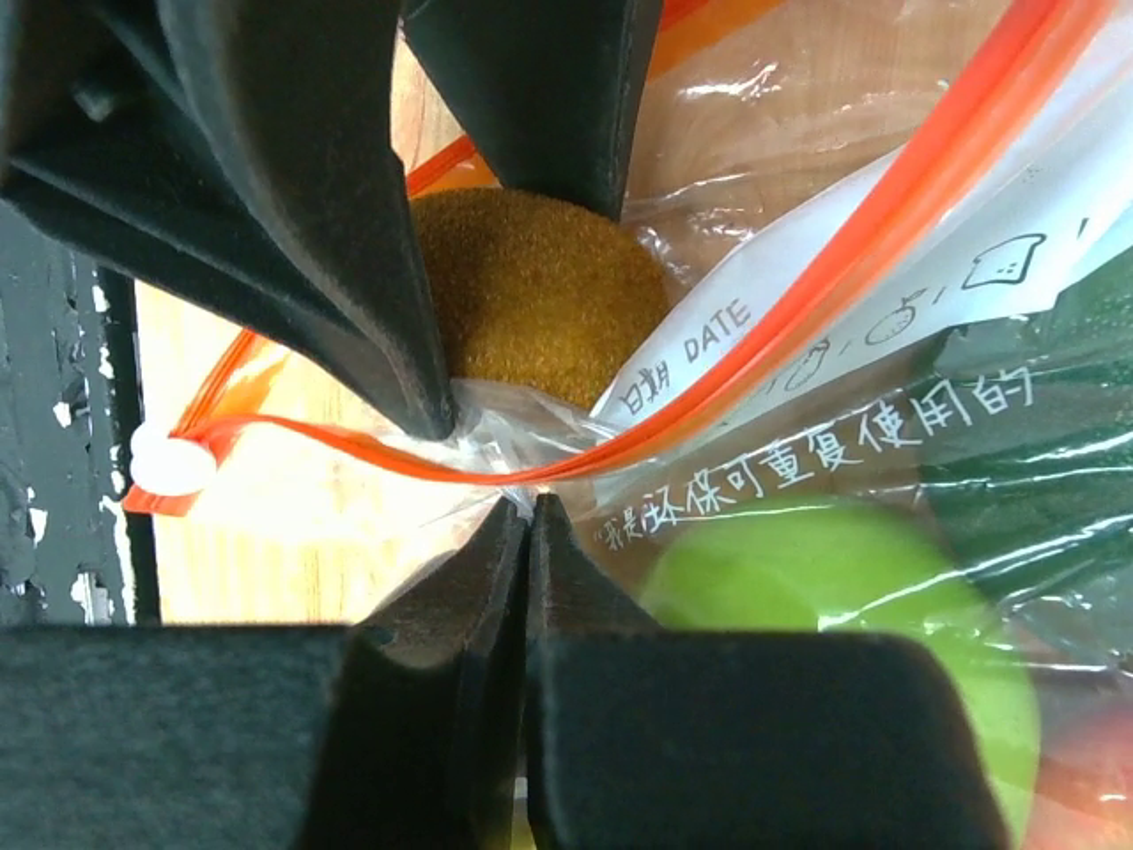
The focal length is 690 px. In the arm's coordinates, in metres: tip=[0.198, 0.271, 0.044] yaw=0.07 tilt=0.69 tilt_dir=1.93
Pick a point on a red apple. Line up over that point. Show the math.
Red apple: pixel (1084, 792)
Where the gripper would land: (562, 474)
Gap right in the picture ≈ 0.120 m
Gap up in the picture ≈ -0.060 m
Picture right, in the arm's axes = (cos(yaw), sin(yaw)) = (cos(0.07), sin(0.07)) = (0.998, 0.070)
Picture up, in the arm's axes = (-sin(yaw), cos(yaw)) = (-0.070, 0.998)
Move = gap right × picture right + gap up × picture up = 0.120 × (0.998, 0.070) + (-0.060) × (-0.070, 0.998) = (0.124, -0.051) m
Goal = tip + move = (0.198, 0.271) + (0.124, -0.051) = (0.322, 0.220) m
Distance to move = √(0.124² + (-0.051)²) = 0.134 m
Lined up before the move (within 0.02 m)? 0.134 ≥ 0.02, so no
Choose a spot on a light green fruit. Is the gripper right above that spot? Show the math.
Light green fruit: pixel (827, 565)
Where the gripper would land: (562, 474)
Gap right in the picture ≈ 0.063 m
Gap up in the picture ≈ -0.012 m
Picture right, in the arm's axes = (cos(yaw), sin(yaw)) = (cos(0.07), sin(0.07)) = (0.998, 0.070)
Picture up, in the arm's axes = (-sin(yaw), cos(yaw)) = (-0.070, 0.998)
Move = gap right × picture right + gap up × picture up = 0.063 × (0.998, 0.070) + (-0.012) × (-0.070, 0.998) = (0.064, -0.008) m
Goal = tip + move = (0.198, 0.271) + (0.064, -0.008) = (0.262, 0.263) m
Distance to move = √(0.064² + (-0.008)²) = 0.064 m
Lined up (within 0.02 m)? 0.064 ≥ 0.02, so no
